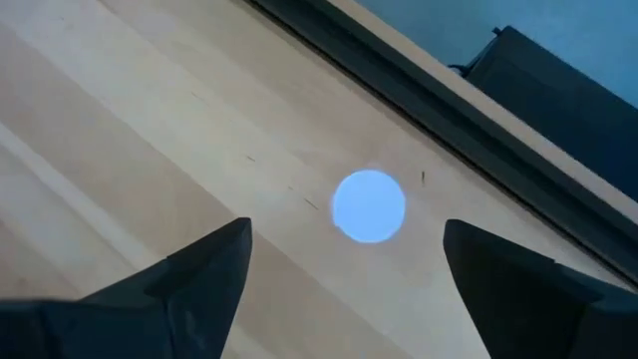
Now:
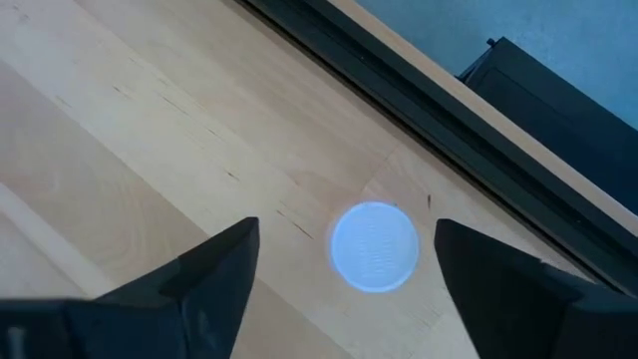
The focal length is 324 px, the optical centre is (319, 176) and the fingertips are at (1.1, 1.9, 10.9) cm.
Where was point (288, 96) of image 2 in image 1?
[295, 86]
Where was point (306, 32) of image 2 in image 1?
[310, 29]
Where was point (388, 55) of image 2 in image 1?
[385, 49]
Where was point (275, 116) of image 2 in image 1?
[284, 104]
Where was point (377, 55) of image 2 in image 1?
[375, 49]
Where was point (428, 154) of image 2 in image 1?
[421, 135]
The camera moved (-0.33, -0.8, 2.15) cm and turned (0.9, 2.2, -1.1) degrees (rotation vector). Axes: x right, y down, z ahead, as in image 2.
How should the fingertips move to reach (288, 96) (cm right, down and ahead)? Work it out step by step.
Same point in image 1: (295, 86)
Lens distortion: small
With the camera's turn undone = (295, 86) rotated by (-0.9, -2.2, 1.1) degrees = (284, 91)
Shift in y = 91 − 96 = -5 px, too small to triangulate
Depth by eye ≈ 16.1 cm
Right of the camera = (x − centre x) × depth ÷ focal length = (288 − 319) × 16.1 ÷ 324 = -1.5 cm
Down from the camera = (y − centre y) × depth ÷ focal length = (96 − 176) × 16.1 ÷ 324 = -4.0 cm
Offset = (right, down, depth) − fingertips = (-1.5, -4.0, 16.1) − (1.1, 1.9, 10.9) = (-2.6, -5.9, 5.2) cm
Would the fingertips close on that exact spot? no
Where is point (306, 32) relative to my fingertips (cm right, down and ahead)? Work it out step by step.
Same point in image 1: (310, 29)
Lens distortion: small
With the camera's turn undone = (310, 29) rotated by (-0.9, -2.2, 1.1) degrees = (300, 35)
Shift in x = 300 − 306 = -6 px, too small to triangulate
Depth by eye ≈ 14.8 cm
Right of the camera = (x − centre x) × depth ÷ focal length = (306 − 319) × 14.8 ÷ 324 = -0.6 cm
Down from the camera = (y − centre y) × depth ÷ focal length = (32 − 176) × 14.8 ÷ 324 = -6.6 cm
Offset = (right, down, depth) − fingertips = (-0.6, -6.6, 14.8) − (1.1, 1.9, 10.9) = (-1.7, -8.5, 3.9) cm
Would the fingertips close on that exact spot? no
